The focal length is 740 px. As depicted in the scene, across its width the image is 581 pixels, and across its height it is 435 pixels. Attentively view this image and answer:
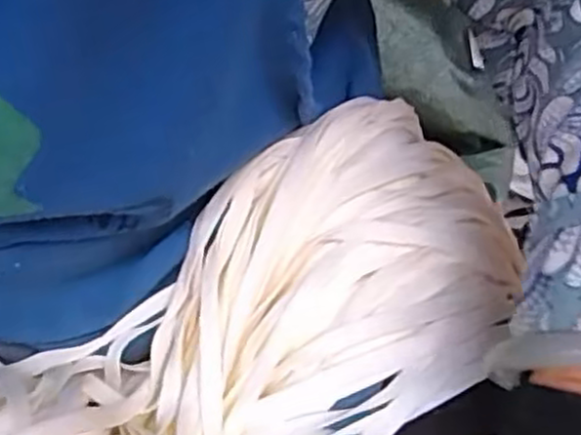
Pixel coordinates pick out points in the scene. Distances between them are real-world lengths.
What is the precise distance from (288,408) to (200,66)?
13.6 cm

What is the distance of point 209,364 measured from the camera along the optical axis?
0.289 metres

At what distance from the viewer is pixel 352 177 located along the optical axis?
0.308 m

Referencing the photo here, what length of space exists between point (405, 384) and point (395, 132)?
10.9 cm

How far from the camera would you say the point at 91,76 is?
212 millimetres

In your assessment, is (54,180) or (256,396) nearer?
(54,180)

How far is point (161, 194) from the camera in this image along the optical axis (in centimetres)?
26.1

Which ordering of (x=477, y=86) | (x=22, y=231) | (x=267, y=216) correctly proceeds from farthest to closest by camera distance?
1. (x=477, y=86)
2. (x=267, y=216)
3. (x=22, y=231)

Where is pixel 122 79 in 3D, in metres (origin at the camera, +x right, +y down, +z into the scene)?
(-0.050, -0.041, 0.216)

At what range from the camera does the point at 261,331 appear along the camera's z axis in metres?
0.293

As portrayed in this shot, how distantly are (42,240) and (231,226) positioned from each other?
0.076 metres

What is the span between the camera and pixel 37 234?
27.1 cm

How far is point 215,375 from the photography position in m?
0.287

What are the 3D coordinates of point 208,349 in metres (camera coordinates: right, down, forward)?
(-0.033, 0.053, 0.290)

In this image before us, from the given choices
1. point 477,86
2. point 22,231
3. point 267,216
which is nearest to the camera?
point 22,231

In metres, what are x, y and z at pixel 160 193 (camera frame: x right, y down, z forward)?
(-0.047, -0.009, 0.260)

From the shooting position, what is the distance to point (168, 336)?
0.998 ft

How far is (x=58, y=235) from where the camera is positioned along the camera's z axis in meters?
0.272

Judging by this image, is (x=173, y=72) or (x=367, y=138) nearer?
(x=173, y=72)

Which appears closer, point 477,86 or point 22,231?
point 22,231

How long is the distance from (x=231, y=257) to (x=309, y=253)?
31mm

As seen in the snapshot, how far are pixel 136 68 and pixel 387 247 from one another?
0.126 metres

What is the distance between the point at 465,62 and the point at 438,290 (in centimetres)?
30.4
